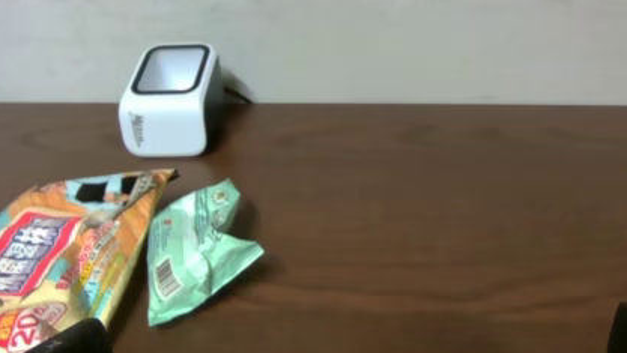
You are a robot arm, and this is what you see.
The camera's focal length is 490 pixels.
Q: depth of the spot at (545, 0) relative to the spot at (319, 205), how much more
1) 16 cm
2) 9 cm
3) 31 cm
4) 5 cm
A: 2)
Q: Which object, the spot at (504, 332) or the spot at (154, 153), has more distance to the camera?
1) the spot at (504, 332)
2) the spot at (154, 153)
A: 2)
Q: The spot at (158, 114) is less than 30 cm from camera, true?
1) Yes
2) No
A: 2)
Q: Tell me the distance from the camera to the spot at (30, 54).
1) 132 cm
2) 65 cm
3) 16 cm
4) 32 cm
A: 2)
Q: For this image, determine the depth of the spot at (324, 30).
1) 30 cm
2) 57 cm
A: 2)
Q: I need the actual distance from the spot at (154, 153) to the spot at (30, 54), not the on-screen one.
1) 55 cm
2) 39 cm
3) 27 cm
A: 3)
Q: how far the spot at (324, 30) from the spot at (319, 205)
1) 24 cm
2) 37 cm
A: 1)
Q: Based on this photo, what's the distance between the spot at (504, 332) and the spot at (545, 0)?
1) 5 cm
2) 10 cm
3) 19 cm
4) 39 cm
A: 4)
